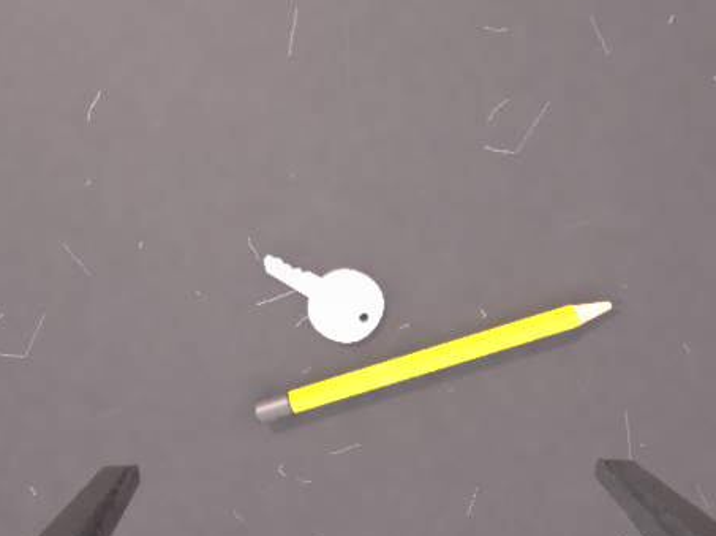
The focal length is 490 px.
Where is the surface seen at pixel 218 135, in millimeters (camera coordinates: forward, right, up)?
(170, -48, 45)

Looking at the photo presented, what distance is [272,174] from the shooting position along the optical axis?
174 millimetres

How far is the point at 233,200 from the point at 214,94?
3.5 cm

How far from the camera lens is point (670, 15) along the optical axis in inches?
7.01

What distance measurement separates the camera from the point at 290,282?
18.0 centimetres

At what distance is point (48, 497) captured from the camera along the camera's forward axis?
0.623 feet

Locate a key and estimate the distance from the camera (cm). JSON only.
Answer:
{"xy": [334, 299], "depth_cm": 18.3}

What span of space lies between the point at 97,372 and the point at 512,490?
0.179m

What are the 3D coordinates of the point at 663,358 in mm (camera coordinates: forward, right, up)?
(205, 122, -37)

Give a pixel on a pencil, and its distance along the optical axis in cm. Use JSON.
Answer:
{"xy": [427, 361], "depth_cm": 18.5}

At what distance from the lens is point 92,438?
0.187 metres

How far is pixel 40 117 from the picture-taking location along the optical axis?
0.162 meters

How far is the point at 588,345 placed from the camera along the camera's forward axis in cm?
20.0

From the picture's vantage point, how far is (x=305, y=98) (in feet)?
0.559

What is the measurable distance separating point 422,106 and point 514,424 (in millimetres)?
130

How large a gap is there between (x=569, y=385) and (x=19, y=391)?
218 mm
